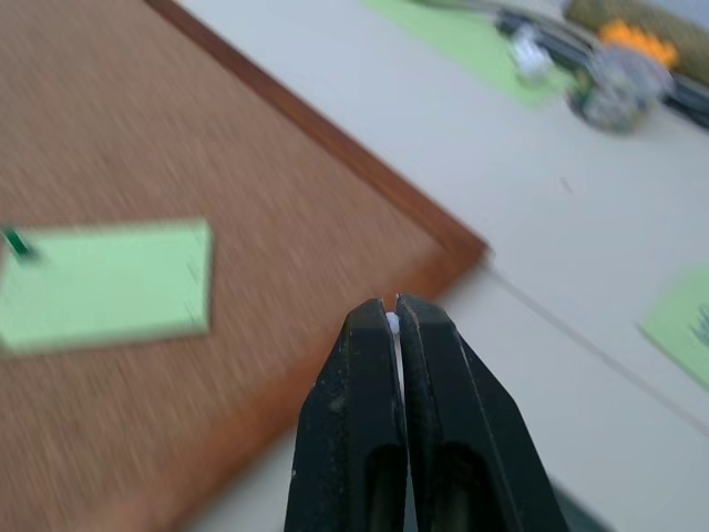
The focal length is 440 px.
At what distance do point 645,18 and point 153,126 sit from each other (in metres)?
0.458

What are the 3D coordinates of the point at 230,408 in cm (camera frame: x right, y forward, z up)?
(-4.2, 15.2, -5.0)

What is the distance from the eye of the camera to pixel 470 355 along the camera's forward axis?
0.076 m

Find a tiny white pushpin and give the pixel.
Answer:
(392, 321)

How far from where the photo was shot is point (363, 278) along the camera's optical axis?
0.198 meters

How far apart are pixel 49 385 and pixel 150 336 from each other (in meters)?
0.035

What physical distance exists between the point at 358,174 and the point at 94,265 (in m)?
0.134

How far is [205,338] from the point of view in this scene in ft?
0.547

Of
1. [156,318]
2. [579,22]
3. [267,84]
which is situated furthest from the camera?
[579,22]

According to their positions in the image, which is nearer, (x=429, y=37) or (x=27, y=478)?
(x=27, y=478)

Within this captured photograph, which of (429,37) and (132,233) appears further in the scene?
(429,37)

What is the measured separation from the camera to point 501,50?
0.389 meters

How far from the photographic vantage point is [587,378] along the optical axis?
205mm

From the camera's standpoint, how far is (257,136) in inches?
9.46

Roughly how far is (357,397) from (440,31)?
40.4cm

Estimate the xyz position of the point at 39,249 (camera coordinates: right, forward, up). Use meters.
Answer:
(-0.126, 0.175, 0.007)

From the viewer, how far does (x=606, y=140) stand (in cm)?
33.2

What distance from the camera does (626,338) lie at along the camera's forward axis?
0.736 ft
